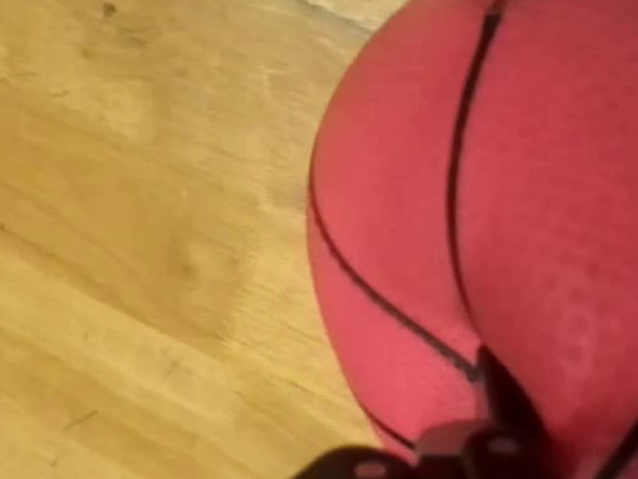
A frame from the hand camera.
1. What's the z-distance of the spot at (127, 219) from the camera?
0.389 m.
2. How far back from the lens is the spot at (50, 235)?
0.406 m.
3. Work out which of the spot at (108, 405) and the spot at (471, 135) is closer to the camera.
The spot at (471, 135).
